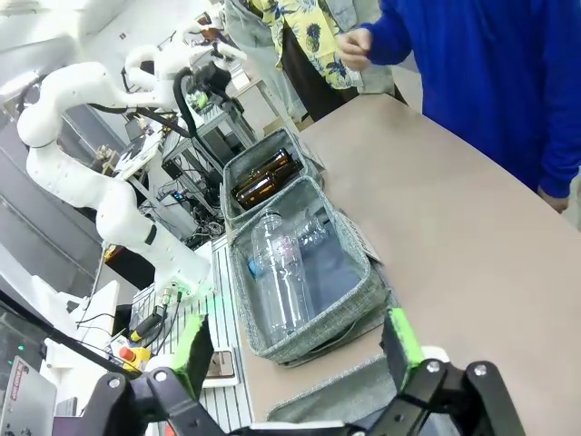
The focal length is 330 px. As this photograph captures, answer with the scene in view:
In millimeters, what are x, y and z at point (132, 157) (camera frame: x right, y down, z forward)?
(-1306, -562, 2452)

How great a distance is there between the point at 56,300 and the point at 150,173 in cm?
182.3

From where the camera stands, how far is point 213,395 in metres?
0.697

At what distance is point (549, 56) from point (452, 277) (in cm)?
41.1

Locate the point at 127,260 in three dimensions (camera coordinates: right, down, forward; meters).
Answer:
(-1.102, 0.233, 2.012)

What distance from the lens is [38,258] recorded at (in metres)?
2.635

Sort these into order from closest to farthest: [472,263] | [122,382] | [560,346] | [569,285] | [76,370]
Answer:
[122,382] < [560,346] < [569,285] < [472,263] < [76,370]

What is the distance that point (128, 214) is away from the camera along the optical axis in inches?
30.39

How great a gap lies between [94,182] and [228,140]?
219.2 cm

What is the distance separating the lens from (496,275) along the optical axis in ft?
1.346

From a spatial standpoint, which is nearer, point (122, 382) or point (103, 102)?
point (122, 382)

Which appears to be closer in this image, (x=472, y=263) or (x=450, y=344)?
(x=450, y=344)

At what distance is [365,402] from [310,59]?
1007 mm

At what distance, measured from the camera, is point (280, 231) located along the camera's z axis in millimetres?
688

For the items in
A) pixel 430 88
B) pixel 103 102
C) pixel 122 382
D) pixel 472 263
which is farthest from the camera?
pixel 103 102

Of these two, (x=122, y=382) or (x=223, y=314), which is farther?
(x=223, y=314)

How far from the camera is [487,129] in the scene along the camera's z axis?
1.834ft

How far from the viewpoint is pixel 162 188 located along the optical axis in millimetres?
2524

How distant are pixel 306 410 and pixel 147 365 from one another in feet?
2.137

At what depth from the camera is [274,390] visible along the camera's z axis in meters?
0.487

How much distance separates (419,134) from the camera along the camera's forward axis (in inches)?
27.50

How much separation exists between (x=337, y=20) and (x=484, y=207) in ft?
2.365

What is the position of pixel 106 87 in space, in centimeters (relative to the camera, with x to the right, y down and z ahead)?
(-47.8, -35.7, 70.3)
